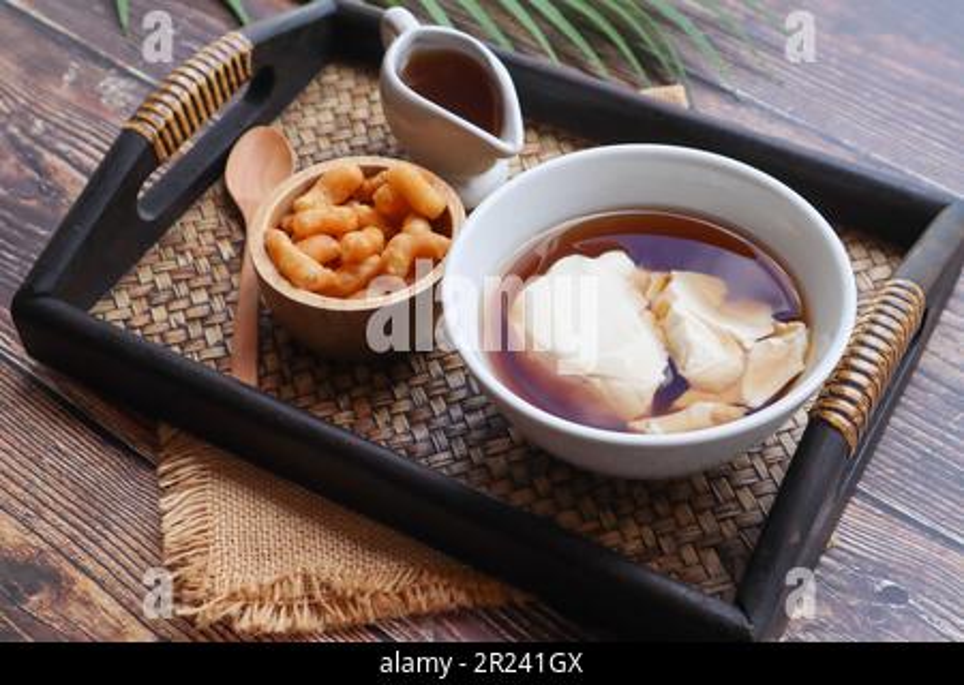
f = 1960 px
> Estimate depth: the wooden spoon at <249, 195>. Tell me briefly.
Close to 81.1 cm.
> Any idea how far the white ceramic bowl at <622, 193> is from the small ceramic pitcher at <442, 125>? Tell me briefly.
Best guess: 8.1 cm.
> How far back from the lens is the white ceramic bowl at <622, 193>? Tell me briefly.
74.3 cm, roughly.
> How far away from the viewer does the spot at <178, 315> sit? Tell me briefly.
Roughly 77.4 cm from the viewpoint.
